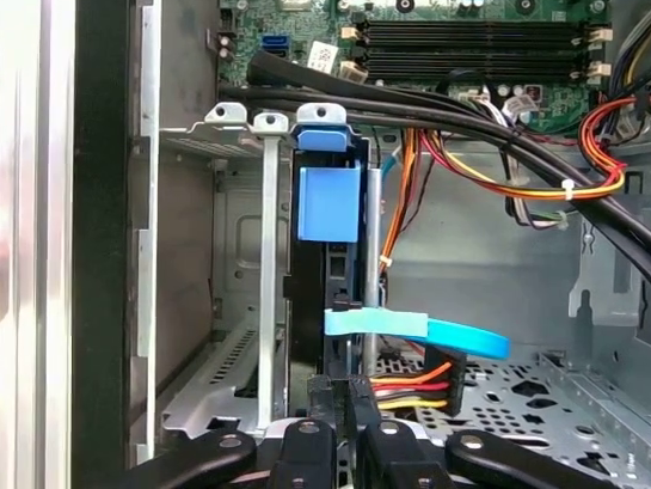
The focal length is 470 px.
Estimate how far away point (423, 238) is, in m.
0.324
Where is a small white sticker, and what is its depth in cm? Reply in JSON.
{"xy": [323, 55], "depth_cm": 23.9}
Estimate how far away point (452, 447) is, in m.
0.105
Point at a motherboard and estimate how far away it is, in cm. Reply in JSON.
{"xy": [412, 1], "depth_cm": 30.0}
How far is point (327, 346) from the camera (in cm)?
17.5
